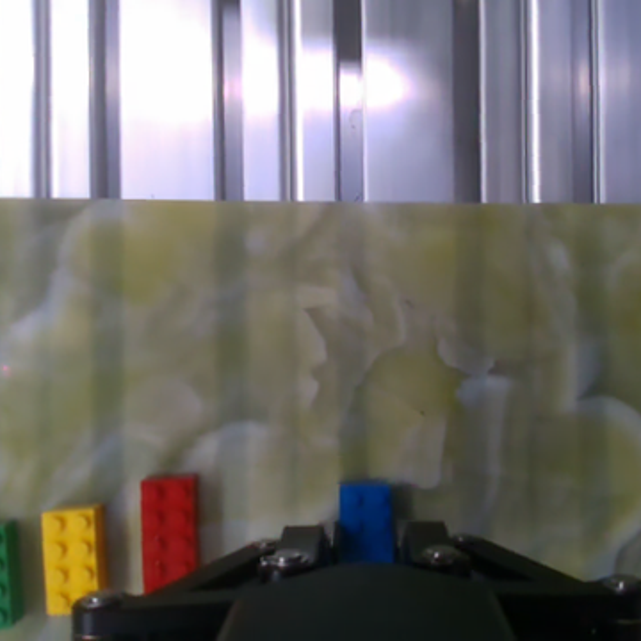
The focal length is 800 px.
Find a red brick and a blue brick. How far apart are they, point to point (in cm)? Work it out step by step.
Red brick: pixel (170, 531), depth ≈ 25.3 cm
Blue brick: pixel (365, 517), depth ≈ 23.6 cm
Difference in the image plane ≈ 6.2 cm
Depth difference = 25.3 - 23.6 = 1.7 cm
Straight-line distance = √(difference in the image plane² + depth difference²) = √(6.2² + 1.7²) = 6.4 cm
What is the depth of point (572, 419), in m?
0.268
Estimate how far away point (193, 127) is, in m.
0.267
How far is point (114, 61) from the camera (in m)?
0.266
